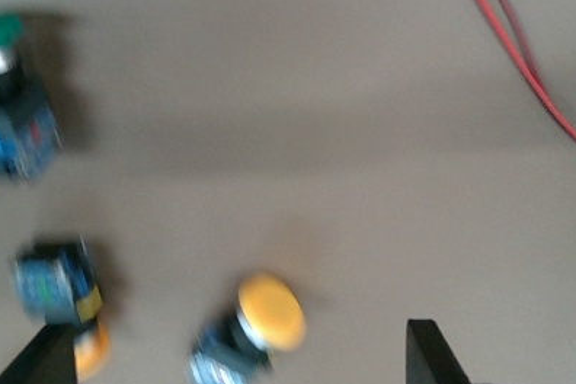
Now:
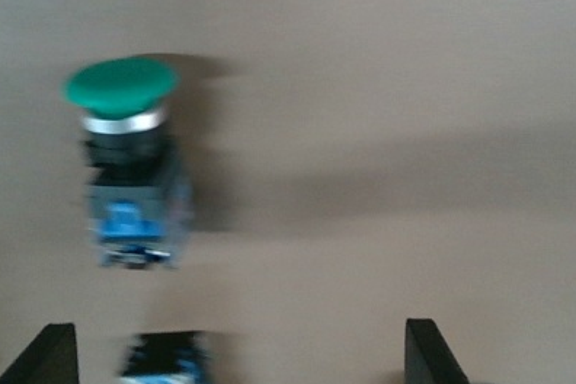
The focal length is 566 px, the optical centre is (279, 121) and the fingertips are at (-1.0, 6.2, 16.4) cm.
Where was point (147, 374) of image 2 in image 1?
[34, 270]
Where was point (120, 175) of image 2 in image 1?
out of view
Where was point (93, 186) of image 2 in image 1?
out of view
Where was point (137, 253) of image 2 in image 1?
[5, 172]
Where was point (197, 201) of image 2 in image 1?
[63, 132]
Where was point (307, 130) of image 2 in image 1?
[142, 71]
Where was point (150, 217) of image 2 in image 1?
[9, 143]
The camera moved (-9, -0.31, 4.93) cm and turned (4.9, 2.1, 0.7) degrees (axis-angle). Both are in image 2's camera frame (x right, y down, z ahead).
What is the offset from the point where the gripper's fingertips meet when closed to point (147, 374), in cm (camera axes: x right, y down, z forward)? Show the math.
In image 1: (34, 270)
Lens distortion: small
With the camera's turn undone = (34, 270) rotated by (-4.9, -2.1, -0.7) degrees = (4, 329)
Shift in x = 4 - 147 = -143 px
Pixels from centre = 4 - 279 = -275 px
Depth = (focal length × move right - pixels from centre × move ahead) / shift = (566 × (-9) - (-275) × 4.93) / (-143) = (-5094 - (-1355.75)) / (-143) = -3738.25 / (-143) = 26.1 cm
Right of the camera = (x - centre x) × depth / focal length = (147 - 279) × 26.1 / 566 = -6.1 cm
Down from the camera = (y - centre y) × depth / focal length = (374 - 121) × 26.1 / 566 = 11.7 cm
From the fingertips = (right, down, depth) - fingertips = (-6.1, 11.7, 26.1) - (-1.0, 6.2, 16.4) = (-5.1, 5.5, 9.7) cm
Is that point where the fingertips would close? no
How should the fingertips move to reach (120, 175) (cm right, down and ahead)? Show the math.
In image 1: out of view, so can't triangulate
Estimated depth ≈ 20.7 cm
Right of the camera = (x - centre x) × depth / focal length = (120 - 279) × 20.7 / 566 = -5.8 cm
Down from the camera = (y - centre y) × depth / focal length = (175 - 121) × 20.7 / 566 = 2.0 cm
From the fingertips = (right, down, depth) - fingertips = (-5.8, 2.0, 20.7) - (-1.0, 6.2, 16.4) = (-4.8, -4.2, 4.3) cm
Is that point where the fingertips would close? no
